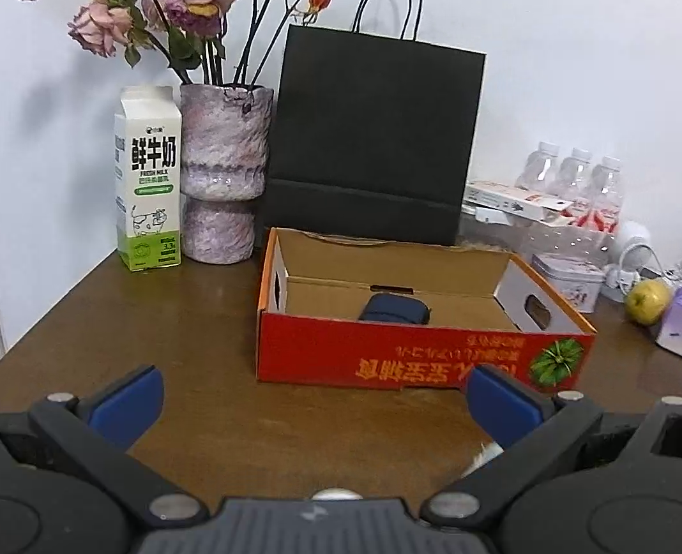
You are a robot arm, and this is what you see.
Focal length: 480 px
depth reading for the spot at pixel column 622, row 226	0.716 m
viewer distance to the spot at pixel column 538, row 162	0.694 m
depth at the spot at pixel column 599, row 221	0.695 m
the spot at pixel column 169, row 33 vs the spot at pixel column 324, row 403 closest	the spot at pixel column 324, row 403
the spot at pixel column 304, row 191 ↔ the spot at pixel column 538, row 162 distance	0.378 m
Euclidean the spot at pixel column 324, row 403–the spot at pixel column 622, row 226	0.619 m
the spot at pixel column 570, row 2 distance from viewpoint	0.608 m
